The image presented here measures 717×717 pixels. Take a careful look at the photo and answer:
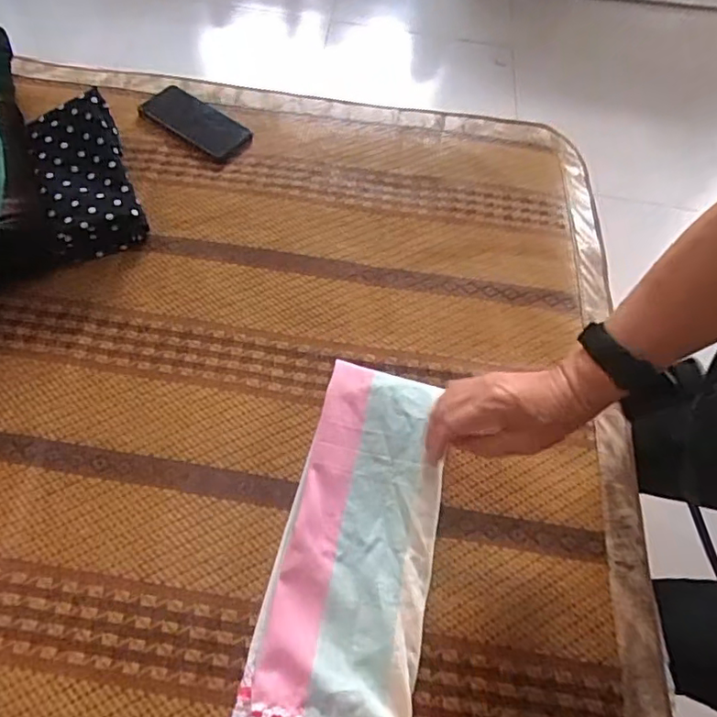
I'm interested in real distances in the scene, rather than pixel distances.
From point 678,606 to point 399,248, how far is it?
473 millimetres

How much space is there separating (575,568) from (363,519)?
207mm

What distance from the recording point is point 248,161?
75.5cm

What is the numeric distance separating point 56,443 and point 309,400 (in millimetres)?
269

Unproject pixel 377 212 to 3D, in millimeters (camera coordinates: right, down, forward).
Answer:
(23, -200, 744)

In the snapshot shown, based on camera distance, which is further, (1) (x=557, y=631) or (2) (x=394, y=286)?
(2) (x=394, y=286)

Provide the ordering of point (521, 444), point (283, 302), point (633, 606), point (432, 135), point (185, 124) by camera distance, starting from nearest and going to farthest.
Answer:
point (521, 444)
point (633, 606)
point (283, 302)
point (185, 124)
point (432, 135)

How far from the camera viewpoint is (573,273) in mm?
744

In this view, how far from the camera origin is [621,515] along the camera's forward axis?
612 mm

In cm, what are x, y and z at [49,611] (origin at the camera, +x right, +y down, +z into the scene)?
(-27.9, 22.7, 48.3)

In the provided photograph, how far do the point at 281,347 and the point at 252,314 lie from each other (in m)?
0.056

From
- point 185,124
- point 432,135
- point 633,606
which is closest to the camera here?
point 633,606

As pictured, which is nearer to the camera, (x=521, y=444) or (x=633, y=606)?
(x=521, y=444)

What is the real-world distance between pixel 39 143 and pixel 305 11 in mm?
1858

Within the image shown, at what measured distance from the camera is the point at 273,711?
45.3 centimetres

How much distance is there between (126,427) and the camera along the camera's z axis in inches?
22.23

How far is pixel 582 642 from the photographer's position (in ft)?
1.782

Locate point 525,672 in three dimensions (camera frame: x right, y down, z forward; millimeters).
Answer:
(142, 272, 524)

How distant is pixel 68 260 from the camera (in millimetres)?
632

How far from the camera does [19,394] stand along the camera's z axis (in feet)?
1.831

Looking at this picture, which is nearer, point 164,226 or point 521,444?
point 521,444

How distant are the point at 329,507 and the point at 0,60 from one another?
811 millimetres

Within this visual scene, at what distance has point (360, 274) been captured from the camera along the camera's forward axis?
69.4 centimetres
